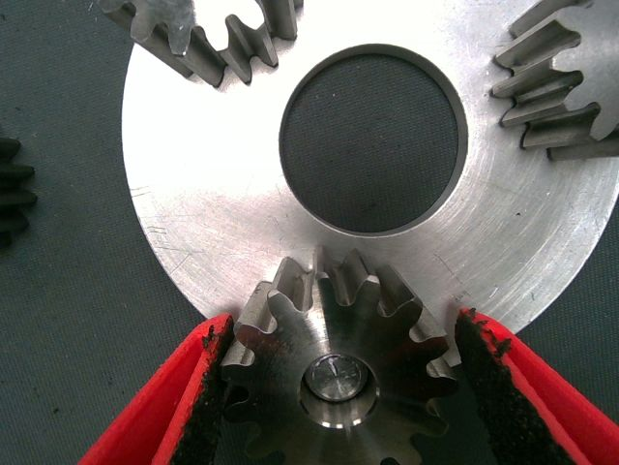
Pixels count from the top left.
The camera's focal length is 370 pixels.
> What's the z-distance of point (301,426) from the camera? Tell me briefly.
About 7.8 cm.
> Find the depth of point (214,46). Tell me briefly.
7.2 cm.
> Range to point (89,219)? Tell me briefly.
Approximately 11.0 cm.
> Compute the depth of point (591,436) in camera coordinates. Answer in a sentence.
It's 6.0 cm away.
> How far from point (214,46) is point (300,116)? Answer in a sentence.
The distance is about 3.5 cm.
> i need the depth for point (89,231)
Tell me briefly.
Estimated at 11.0 cm.
